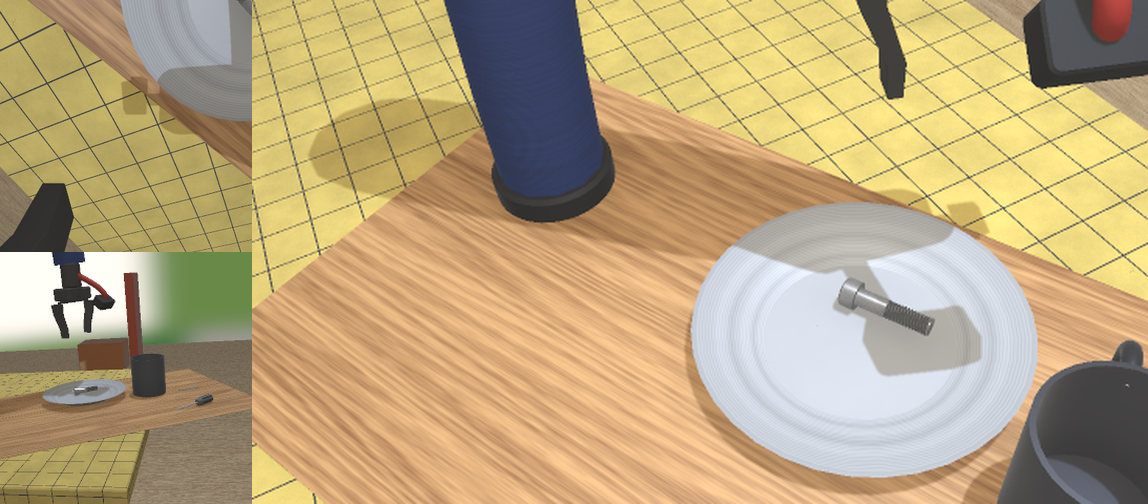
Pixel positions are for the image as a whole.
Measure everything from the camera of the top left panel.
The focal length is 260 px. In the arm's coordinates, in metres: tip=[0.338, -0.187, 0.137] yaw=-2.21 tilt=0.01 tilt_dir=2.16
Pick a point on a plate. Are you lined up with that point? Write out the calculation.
Plate: pixel (222, 37)
Spot straight below the gripper: (163, 77)
Gap right in the picture ≈ 0.044 m
Gap up in the picture ≈ 0.024 m
Picture right, in the arm's axes = (cos(yaw), sin(yaw)) = (cos(-2.21), sin(-2.21)) = (-0.597, -0.803)
Picture up, in the arm's axes = (-sin(yaw), cos(yaw)) = (0.803, -0.597)
Move = gap right · picture right + gap up · picture up = 0.044 · (-0.597, -0.803) + 0.024 · (0.803, -0.597) = (-0.007, -0.050) m
New position = tip + move = (0.338, -0.187) + (-0.007, -0.050) = (0.331, -0.237) m
Length of the move = √((-0.007)² + (-0.050)²) = 0.050 m
Lined up (within 0.02 m)? 0.050 ≥ 0.02, so no
